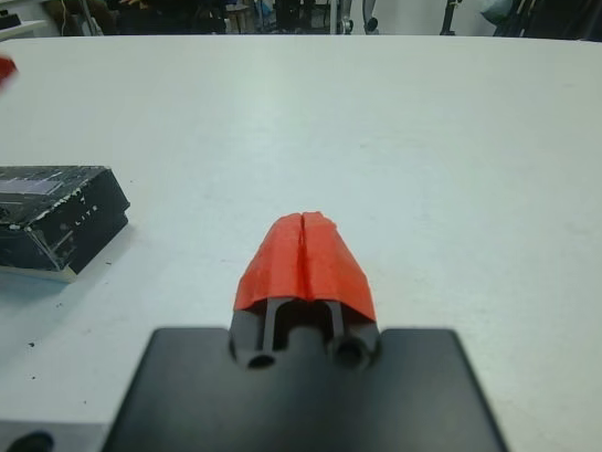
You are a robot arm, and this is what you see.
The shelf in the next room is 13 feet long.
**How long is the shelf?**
13 feet

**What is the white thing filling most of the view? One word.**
Table

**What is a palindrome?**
A palindrome is a word or phrase that reads the same forwards and backwards.

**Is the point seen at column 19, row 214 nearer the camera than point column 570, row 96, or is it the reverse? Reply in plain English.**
I'd say the point seen at column 19, row 214.

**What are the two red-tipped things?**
They are the fingers of a gripper.

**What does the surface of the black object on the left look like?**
It is scuffed and scratched, with pale worn marks along its edges.

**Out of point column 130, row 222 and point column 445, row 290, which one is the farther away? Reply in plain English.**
The more distant is point column 130, row 222.

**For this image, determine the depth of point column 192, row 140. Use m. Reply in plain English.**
Roughly 0.28 metres from the viewpoint.

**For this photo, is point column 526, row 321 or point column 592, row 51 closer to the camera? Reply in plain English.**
Point column 526, row 321 is closer.

